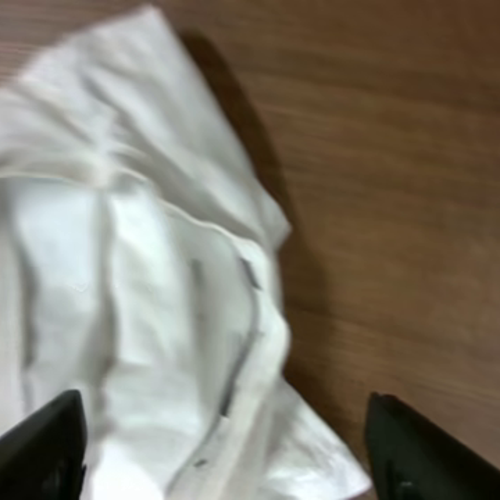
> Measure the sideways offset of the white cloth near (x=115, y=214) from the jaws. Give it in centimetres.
5.0 cm left.
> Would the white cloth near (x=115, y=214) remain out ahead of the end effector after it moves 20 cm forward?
No.
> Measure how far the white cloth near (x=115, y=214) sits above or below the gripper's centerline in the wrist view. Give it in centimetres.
0.7 cm up.
